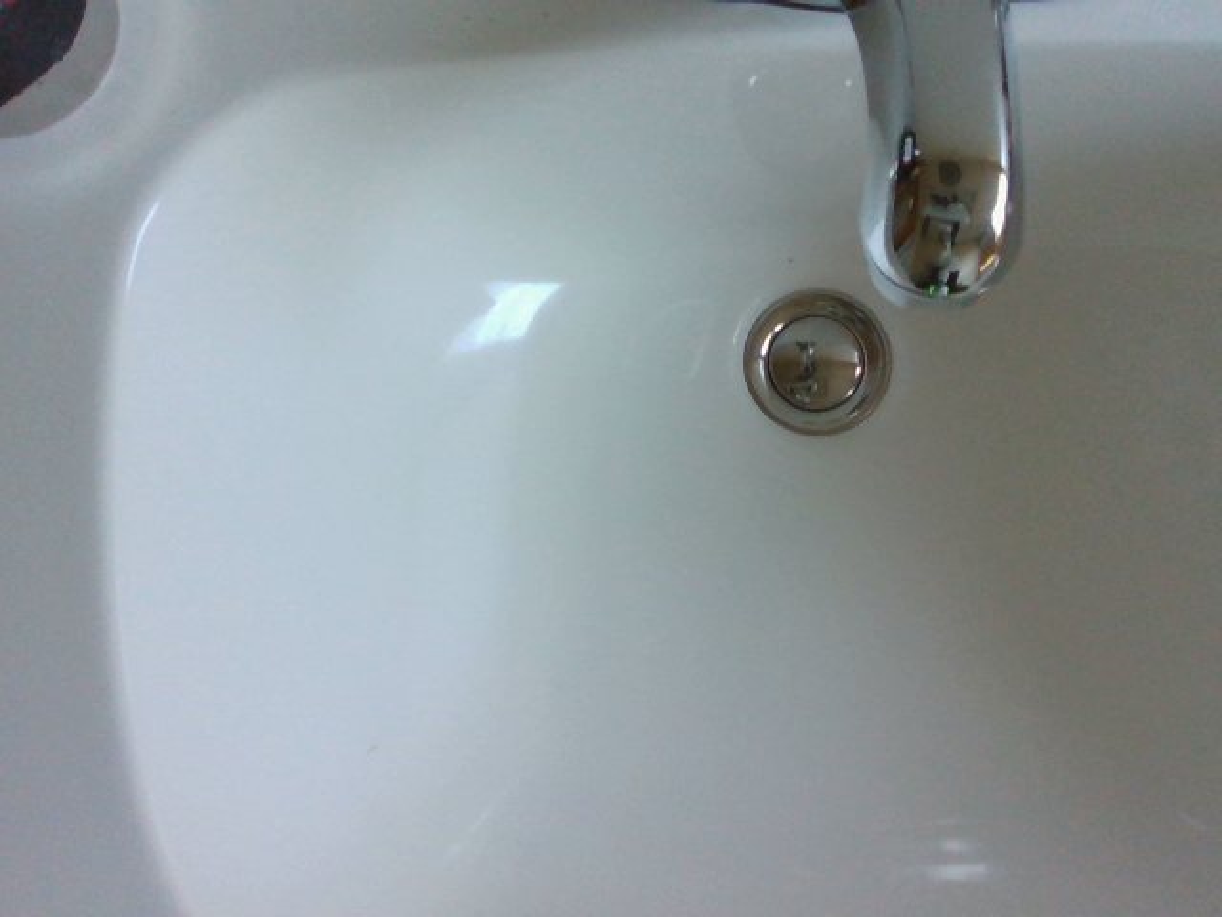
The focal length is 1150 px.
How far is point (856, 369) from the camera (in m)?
0.436
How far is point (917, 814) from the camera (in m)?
0.423
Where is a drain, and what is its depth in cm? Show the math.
Position in the image: (816, 362)
Edge pixels: (745, 362), (888, 362)
Size in the image = 888 - 745 = 143 px
Real size ≈ 5.4 cm
Distance = focal length × real size / size in the image = 1150 × 5.4 / 143 = 43.4 cm
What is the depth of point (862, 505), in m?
0.433
